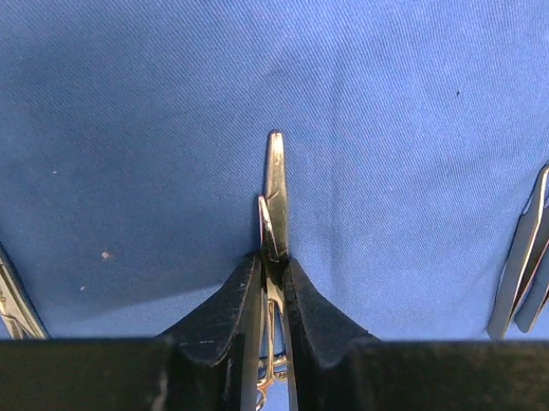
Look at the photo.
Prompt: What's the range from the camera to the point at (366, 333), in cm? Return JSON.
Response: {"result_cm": 7.8}

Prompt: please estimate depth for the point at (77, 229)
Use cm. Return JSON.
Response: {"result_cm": 11.5}

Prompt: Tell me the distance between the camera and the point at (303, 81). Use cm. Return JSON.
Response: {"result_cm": 10.6}

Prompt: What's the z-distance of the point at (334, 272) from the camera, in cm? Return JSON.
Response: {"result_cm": 15.5}

